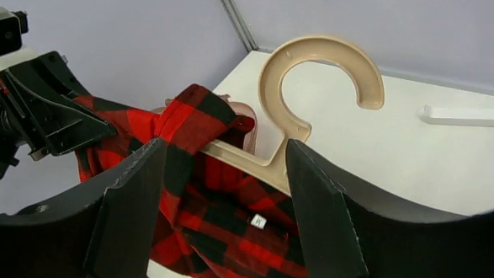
- How far would my fingertips travel in a straight line to get to the multicolour plaid shirt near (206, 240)? I need it in metres. Just the number.
= 0.15
